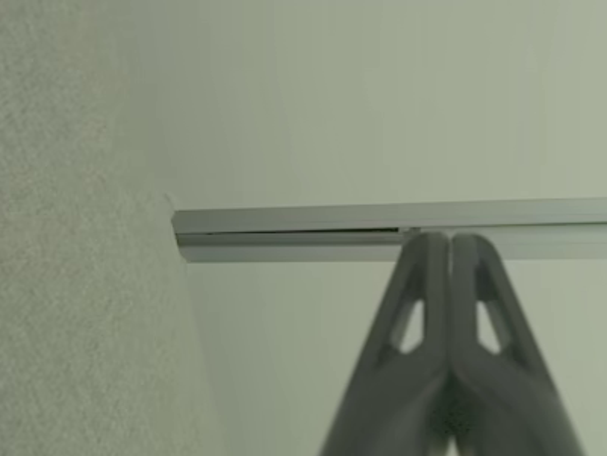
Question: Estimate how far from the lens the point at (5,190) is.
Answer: 0.271 m

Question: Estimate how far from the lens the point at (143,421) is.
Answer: 0.368 m

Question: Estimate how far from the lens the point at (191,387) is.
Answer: 0.435 m

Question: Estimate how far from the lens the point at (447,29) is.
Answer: 0.643 m

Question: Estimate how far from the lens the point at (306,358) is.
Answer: 0.837 m

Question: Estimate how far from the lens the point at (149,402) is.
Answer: 0.376 m

